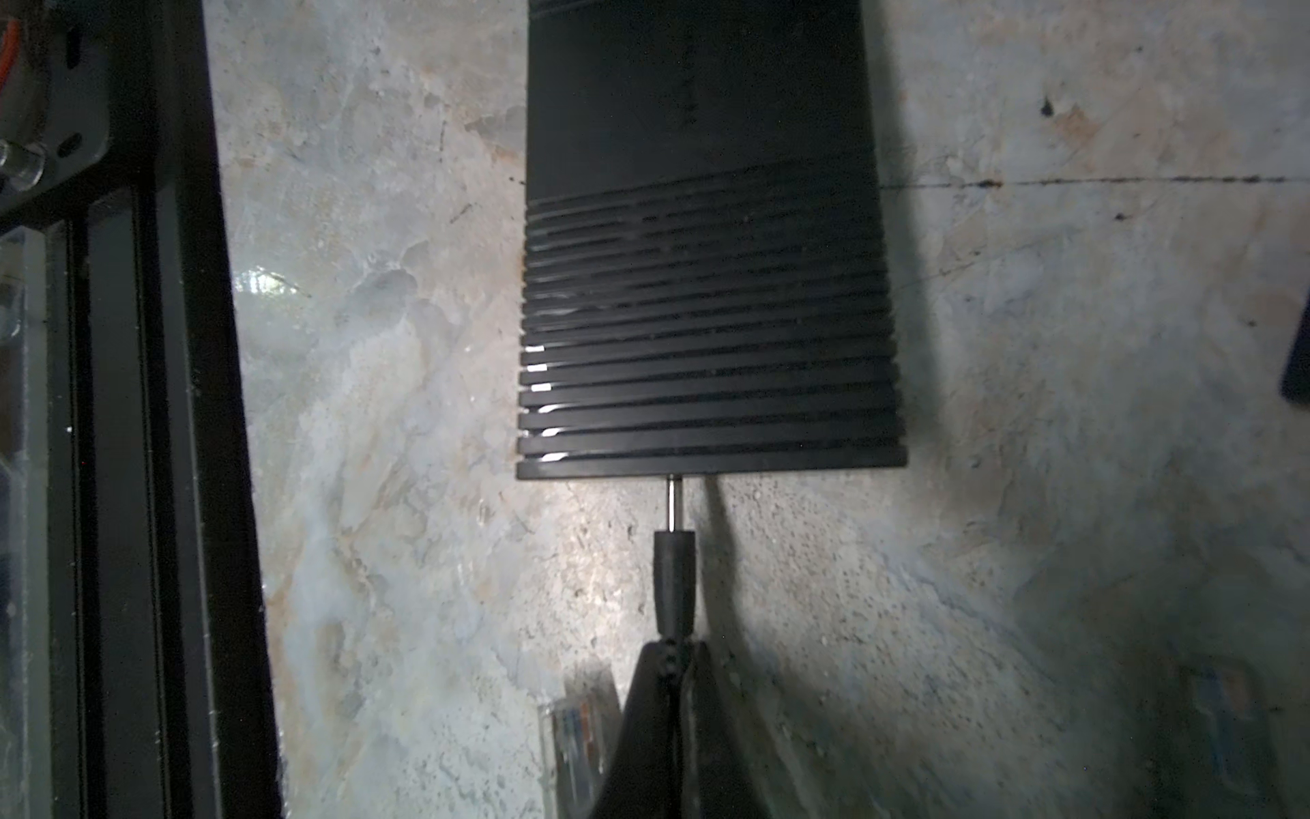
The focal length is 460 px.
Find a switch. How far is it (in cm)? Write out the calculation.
Pixel: (708, 319)
Edge pixels: (524, 239), (883, 239)
Apparent size = 883 - 524 = 359 px
Actual size: about 6.6 cm
Depth = focal length * actual size / apparent size = 460 * 6.6 / 359 = 8.5 cm
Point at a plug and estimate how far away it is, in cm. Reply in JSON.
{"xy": [674, 577], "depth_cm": 8.9}
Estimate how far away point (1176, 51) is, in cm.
9.4
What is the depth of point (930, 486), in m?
0.093
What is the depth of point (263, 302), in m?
0.137
